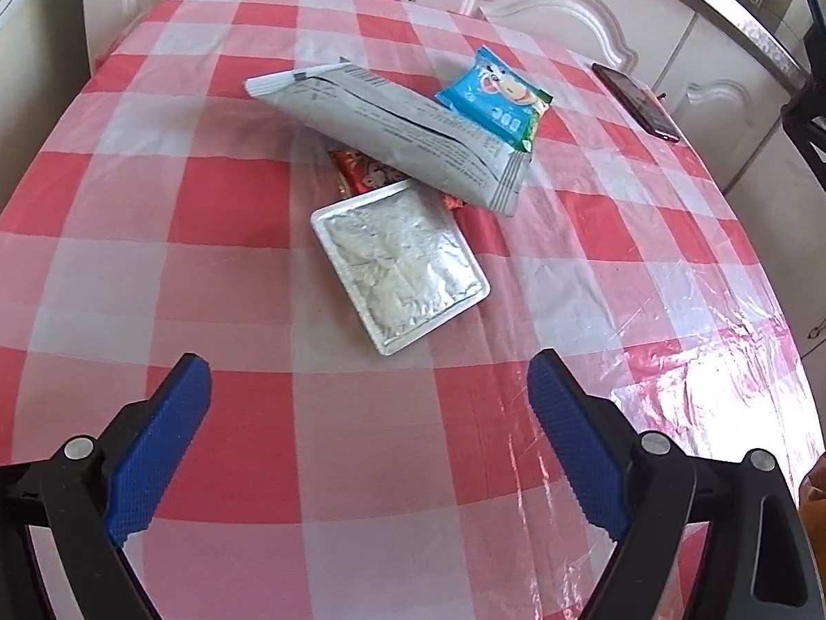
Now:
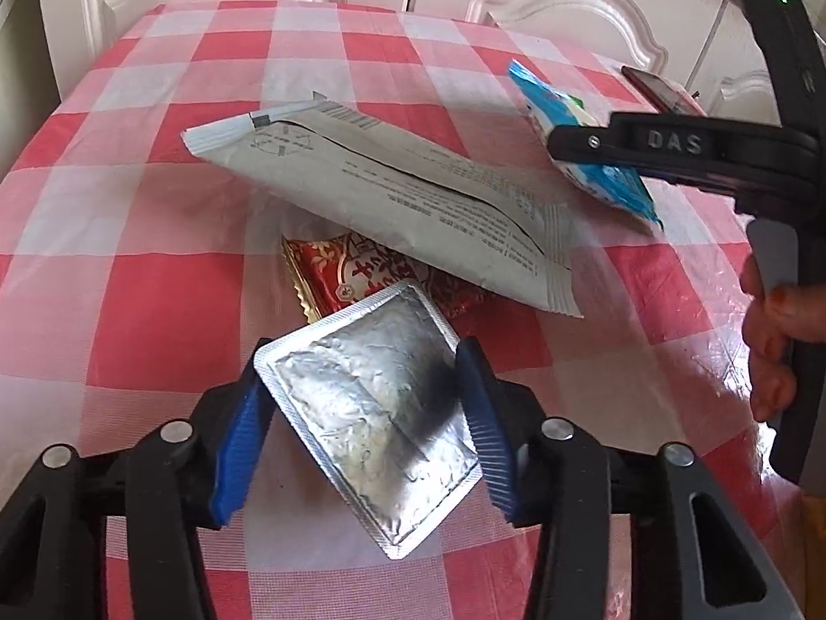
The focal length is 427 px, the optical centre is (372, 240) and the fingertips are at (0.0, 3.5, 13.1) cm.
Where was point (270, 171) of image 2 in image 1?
[306, 110]
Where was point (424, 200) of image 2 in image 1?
[409, 133]
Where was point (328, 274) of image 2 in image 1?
[357, 169]
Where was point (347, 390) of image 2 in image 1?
[368, 241]
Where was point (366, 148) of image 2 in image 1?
[375, 98]
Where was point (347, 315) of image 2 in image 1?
[375, 195]
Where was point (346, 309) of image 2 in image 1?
[374, 191]
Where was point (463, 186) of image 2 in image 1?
[441, 128]
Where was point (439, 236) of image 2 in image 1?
[415, 156]
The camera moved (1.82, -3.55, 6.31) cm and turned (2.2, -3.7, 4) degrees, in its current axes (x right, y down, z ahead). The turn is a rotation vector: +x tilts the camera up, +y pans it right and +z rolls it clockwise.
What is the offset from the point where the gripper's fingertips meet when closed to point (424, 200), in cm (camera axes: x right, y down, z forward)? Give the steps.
In image 1: (409, 133)
Lens distortion: too large to triangulate
Depth ≈ 14.5 cm
Right of the camera = (x - centre x) × depth / focal length = (424 - 372) × 14.5 / 427 = 1.8 cm
Down from the camera = (y - centre y) × depth / focal length = (200 - 240) × 14.5 / 427 = -1.4 cm
From the fingertips = (right, down, depth) - fingertips = (1.8, -1.4, 14.5) - (0.0, 3.5, 13.1) = (1.8, -4.9, 1.4) cm
Would closing now pinch that exact spot? no
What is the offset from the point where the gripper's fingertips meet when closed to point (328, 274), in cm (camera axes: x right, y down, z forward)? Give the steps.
In image 1: (357, 169)
Lens distortion: small
Corrected for the turn = (357, 169) rotated by (-2.2, 3.7, -4) degrees = (380, 186)
Disparity in y = 186 - 274 = -88 px
Pixels from centre = 186 - 240 = -54 px
Depth = (focal length × move down - pixels from centre × move ahead) / disparity = (427 × (-3.55) - (-54) × 6.31) / (-88) = (-1515.85 - (-340.74)) / (-88) = -1175.11 / (-88) = 13.4 cm
Right of the camera = (x - centre x) × depth / focal length = (328 - 372) × 13.4 / 427 = -1.4 cm
Down from the camera = (y - centre y) × depth / focal length = (274 - 240) × 13.4 / 427 = 1.1 cm
From the fingertips = (right, down, depth) - fingertips = (-1.4, 1.1, 13.4) - (0.0, 3.5, 13.1) = (-1.4, -2.4, 0.3) cm
Would closing now pinch that exact spot? no
